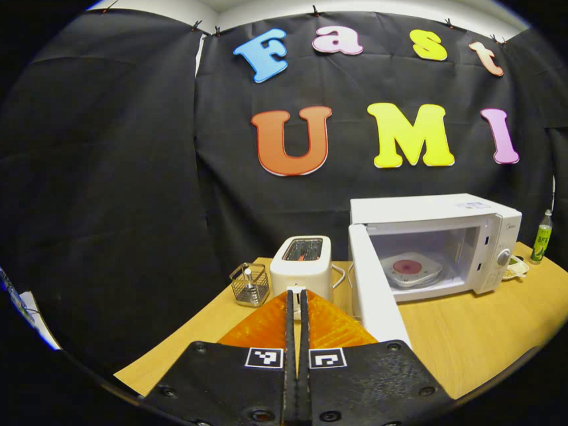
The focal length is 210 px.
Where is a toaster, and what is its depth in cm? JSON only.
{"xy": [301, 263], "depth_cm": 39.9}
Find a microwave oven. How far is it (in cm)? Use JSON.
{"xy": [435, 245], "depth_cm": 52.6}
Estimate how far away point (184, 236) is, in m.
0.691
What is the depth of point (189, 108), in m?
0.692
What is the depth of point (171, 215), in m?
0.648
